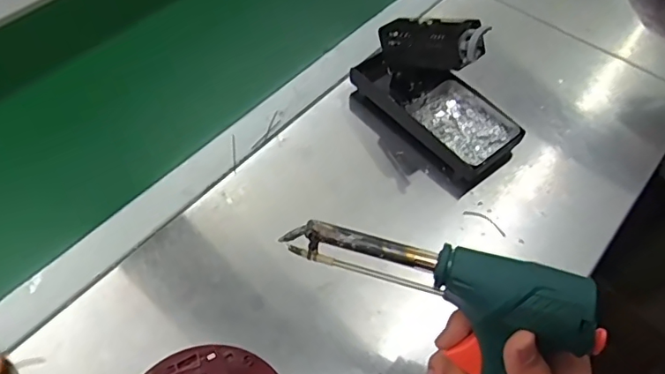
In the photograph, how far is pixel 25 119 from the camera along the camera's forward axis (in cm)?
54.0

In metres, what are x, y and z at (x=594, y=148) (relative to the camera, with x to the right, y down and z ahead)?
(0.346, -0.051, 0.690)

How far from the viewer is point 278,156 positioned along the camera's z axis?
496mm

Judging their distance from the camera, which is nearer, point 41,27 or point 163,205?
point 163,205

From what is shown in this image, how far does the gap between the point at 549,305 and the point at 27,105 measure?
525 mm

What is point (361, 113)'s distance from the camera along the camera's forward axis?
0.555 meters

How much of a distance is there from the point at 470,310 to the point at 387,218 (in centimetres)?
17.9

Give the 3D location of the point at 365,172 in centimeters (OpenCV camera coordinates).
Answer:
(3.2, -1.4, 50.2)

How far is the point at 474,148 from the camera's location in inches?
19.23

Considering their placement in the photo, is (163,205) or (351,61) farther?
(351,61)

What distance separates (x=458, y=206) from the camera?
467 mm

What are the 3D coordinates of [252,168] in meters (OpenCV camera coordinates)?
(-0.074, -0.017, 0.490)

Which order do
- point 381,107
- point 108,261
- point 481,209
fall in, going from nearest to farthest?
1. point 108,261
2. point 481,209
3. point 381,107

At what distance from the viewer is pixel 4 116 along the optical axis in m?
0.531

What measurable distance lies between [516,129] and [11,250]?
513mm

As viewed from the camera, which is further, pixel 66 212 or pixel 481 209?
pixel 66 212

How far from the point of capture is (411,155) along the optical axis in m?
0.521

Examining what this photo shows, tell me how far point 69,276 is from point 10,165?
0.634 feet

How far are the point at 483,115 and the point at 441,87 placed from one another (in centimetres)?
5.2

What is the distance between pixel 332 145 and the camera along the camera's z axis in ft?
1.645

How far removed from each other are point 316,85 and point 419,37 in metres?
0.125

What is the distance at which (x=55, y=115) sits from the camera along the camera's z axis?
0.552 metres

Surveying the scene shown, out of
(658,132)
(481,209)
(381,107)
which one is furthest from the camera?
(658,132)
